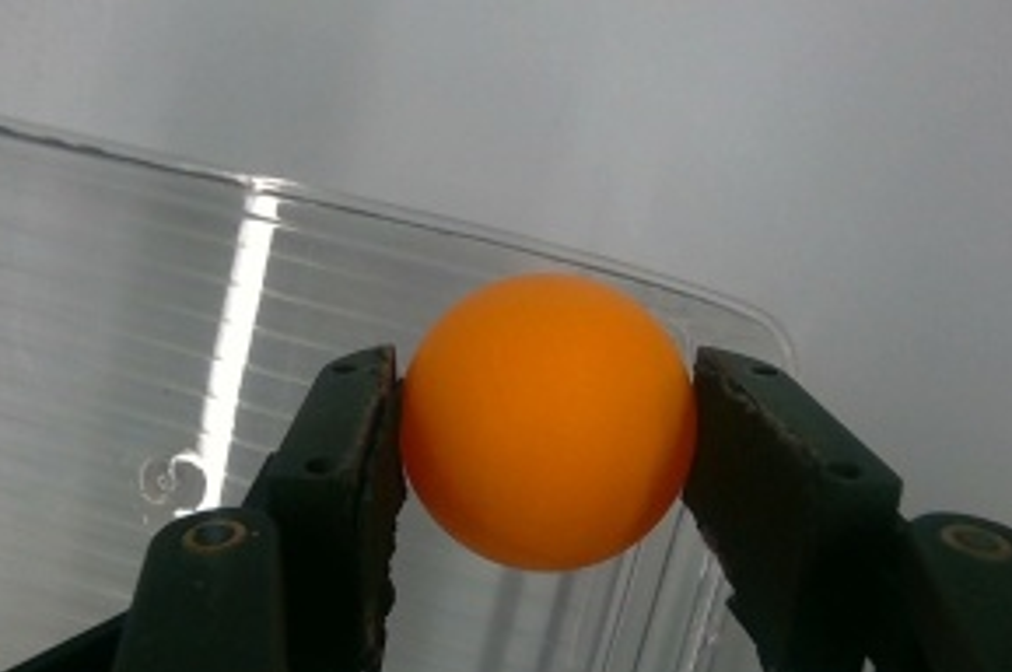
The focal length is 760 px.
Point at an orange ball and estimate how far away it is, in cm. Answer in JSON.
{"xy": [548, 404], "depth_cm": 7.9}
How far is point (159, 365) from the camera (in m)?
0.21
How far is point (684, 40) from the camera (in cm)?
19.3
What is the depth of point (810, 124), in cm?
19.3
